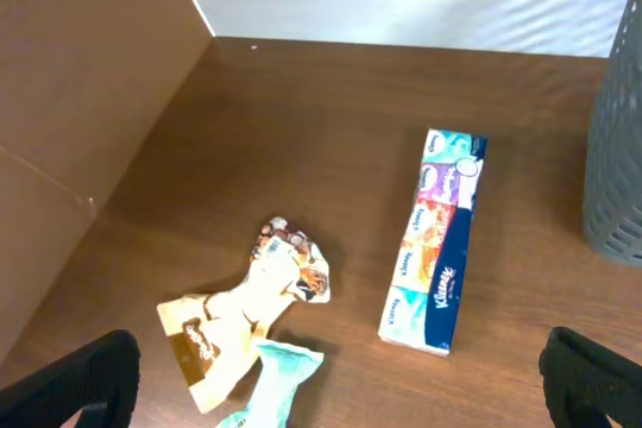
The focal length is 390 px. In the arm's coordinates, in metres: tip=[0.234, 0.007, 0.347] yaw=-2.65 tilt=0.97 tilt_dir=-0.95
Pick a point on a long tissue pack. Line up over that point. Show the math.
Long tissue pack: pixel (419, 320)
Where the gripper would land: (415, 408)
Gap right in the picture: about 0.011 m
Gap up in the picture: about 0.079 m
Picture right, in the arm's axes = (cos(yaw), sin(yaw)) = (cos(-2.65), sin(-2.65)) = (-0.882, -0.472)
Picture up, in the arm's axes = (-sin(yaw), cos(yaw)) = (0.472, -0.882)
Move = gap right * picture right + gap up * picture up = 0.011 * (-0.882, -0.472) + 0.079 * (0.472, -0.882) = (0.028, -0.075) m
New position = tip + move = (0.234, 0.007) + (0.028, -0.075) = (0.262, -0.068) m
Length of the move = sqrt(0.028^2 + (-0.075)^2) = 0.080 m
Already lined up (within 0.02 m)? 0.080 >= 0.02, so no
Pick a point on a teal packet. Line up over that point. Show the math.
Teal packet: pixel (291, 362)
Where the gripper would land: (415, 408)
Gap right in the picture: about -0.133 m
Gap up in the picture: about 0.046 m
Picture right, in the arm's axes = (cos(yaw), sin(yaw)) = (cos(-2.65), sin(-2.65)) = (-0.882, -0.472)
Picture up, in the arm's axes = (-sin(yaw), cos(yaw)) = (0.472, -0.882)
Move = gap right * picture right + gap up * picture up = -0.133 * (-0.882, -0.472) + 0.046 * (0.472, -0.882) = (0.139, 0.022) m
New position = tip + move = (0.234, 0.007) + (0.139, 0.022) = (0.373, 0.029) m
Length of the move = sqrt(0.139^2 + 0.022^2) = 0.141 m
Already lined up (within 0.02 m)? 0.141 >= 0.02, so no
